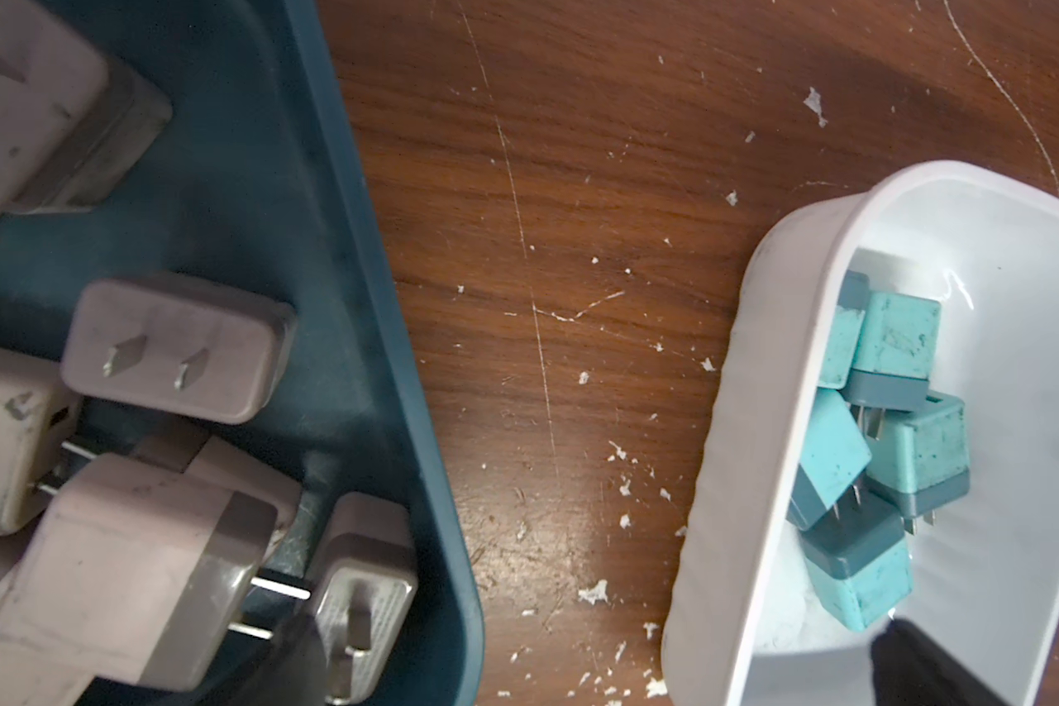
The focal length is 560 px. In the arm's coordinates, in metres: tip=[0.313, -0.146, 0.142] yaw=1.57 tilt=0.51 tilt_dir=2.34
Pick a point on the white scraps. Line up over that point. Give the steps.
White scraps: at (813, 105)
Going straight down, the gripper lands at: (467, 393)
Error right in the picture ~ 0.151 m
Error up in the picture ~ 0.105 m
Picture right, in the arm's axes = (cos(yaw), sin(yaw)) = (cos(1.57), sin(1.57)) = (0.001, 1.000)
Picture up, in the arm's axes = (-sin(yaw), cos(yaw)) = (-1.000, 0.001)
Move = error right * picture right + error up * picture up = 0.151 * (0.001, 1.000) + 0.105 * (-1.000, 0.001) = (-0.105, 0.151) m
Target = tip + move = (0.313, -0.146) + (-0.105, 0.151) = (0.208, 0.005) m
Distance to move = sqrt((-0.105)**2 + 0.151**2) = 0.184 m
Already lined up (within 0.02 m)? 0.184 >= 0.02, so no
